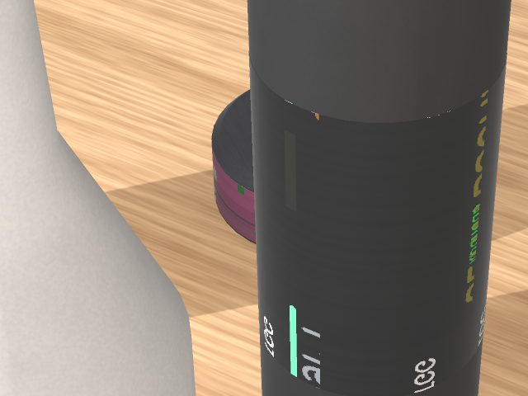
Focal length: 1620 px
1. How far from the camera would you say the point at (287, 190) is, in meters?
The distance from the camera to the point at (287, 190) is 0.481 meters.
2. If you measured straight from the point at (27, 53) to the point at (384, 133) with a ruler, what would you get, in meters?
In the real scene, the point at (27, 53) and the point at (384, 133) are separated by 0.187 meters, point to point.
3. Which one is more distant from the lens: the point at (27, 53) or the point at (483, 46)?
Comparing the point at (483, 46) and the point at (27, 53), the more distant object is the point at (483, 46).
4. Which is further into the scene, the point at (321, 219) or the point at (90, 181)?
Of the point at (321, 219) and the point at (90, 181), the camera is farther from the point at (321, 219).
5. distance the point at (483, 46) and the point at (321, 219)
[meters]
The real-world distance between the point at (483, 46) and the point at (321, 219) is approximately 0.071 meters.
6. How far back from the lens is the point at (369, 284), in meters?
From the viewpoint of this photo, the point at (369, 284) is 0.489 meters away.
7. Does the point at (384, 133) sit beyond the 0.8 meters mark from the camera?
no
